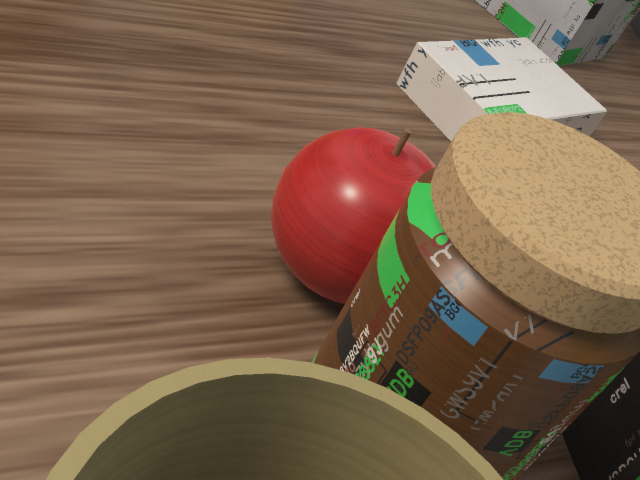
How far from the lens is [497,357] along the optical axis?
18.5 cm

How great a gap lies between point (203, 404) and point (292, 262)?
16.8 centimetres

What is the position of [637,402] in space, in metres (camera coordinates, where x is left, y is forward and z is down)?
(-0.102, 0.280, 0.052)

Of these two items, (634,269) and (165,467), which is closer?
(165,467)

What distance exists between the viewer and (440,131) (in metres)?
0.437

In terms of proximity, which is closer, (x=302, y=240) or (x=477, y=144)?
(x=477, y=144)

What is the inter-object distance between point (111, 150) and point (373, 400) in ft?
0.738

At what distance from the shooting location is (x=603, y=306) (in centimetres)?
17.6

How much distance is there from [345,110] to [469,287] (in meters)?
0.246

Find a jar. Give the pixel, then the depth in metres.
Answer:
(502,287), 0.180 metres

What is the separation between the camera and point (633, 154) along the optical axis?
498mm

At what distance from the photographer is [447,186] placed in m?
0.188

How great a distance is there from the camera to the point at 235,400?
134 mm

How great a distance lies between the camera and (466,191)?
18.1cm

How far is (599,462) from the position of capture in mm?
292

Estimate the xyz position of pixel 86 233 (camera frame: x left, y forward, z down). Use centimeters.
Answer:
(8.0, 29.9, -0.2)

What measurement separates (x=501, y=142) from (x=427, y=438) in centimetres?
8.4

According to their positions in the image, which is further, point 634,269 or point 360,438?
point 634,269
